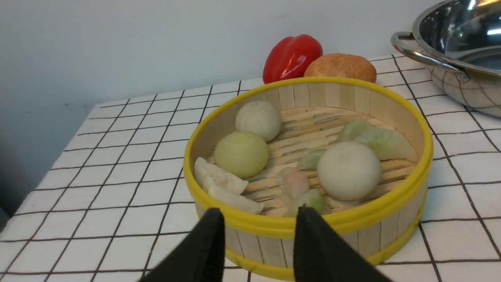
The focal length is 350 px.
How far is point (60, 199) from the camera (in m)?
0.407
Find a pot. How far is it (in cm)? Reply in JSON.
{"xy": [456, 28], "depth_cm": 47.8}
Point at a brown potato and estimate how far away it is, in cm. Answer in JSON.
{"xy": [341, 65], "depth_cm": 43.2}
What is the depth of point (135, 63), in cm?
57.2
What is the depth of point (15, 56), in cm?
56.9
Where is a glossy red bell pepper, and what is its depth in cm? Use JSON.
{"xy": [298, 50], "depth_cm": 46.8}
